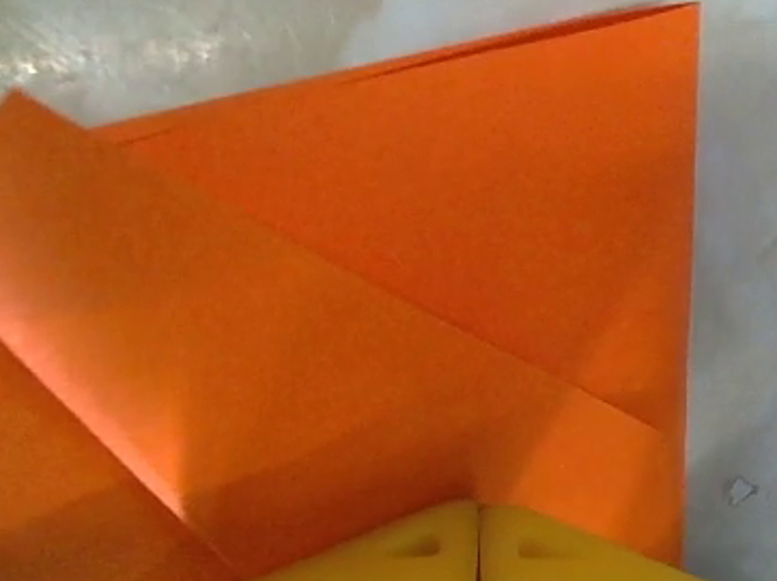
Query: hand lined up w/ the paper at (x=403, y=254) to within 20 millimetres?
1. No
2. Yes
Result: 1. No
